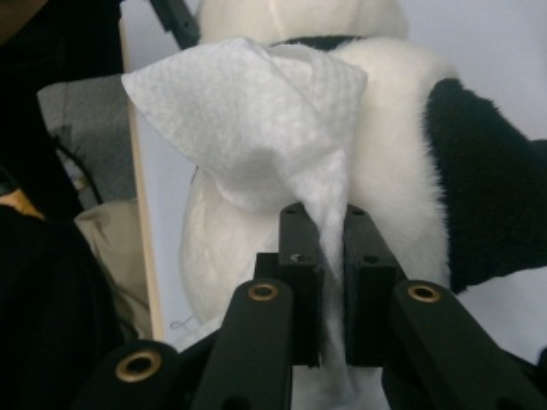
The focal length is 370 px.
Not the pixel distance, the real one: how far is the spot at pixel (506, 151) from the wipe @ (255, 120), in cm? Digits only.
7.9
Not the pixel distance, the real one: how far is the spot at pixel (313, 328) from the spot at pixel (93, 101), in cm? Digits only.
168.9
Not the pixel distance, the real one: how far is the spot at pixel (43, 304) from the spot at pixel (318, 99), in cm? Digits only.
29.7
